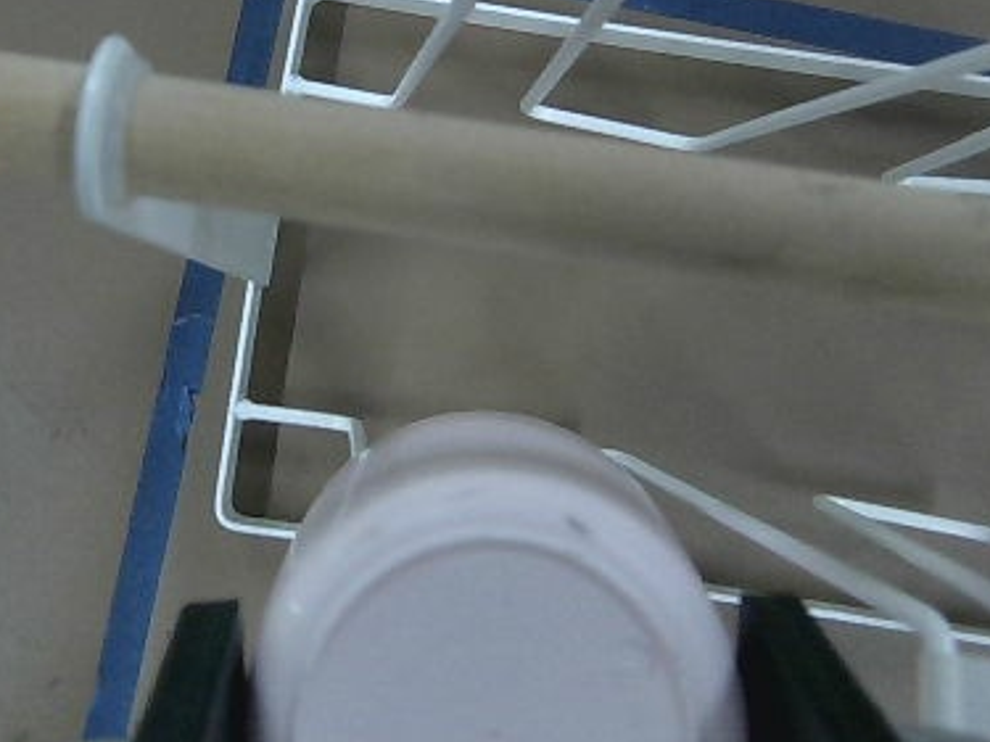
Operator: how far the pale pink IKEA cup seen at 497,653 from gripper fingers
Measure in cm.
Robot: Distance is 2.3cm.
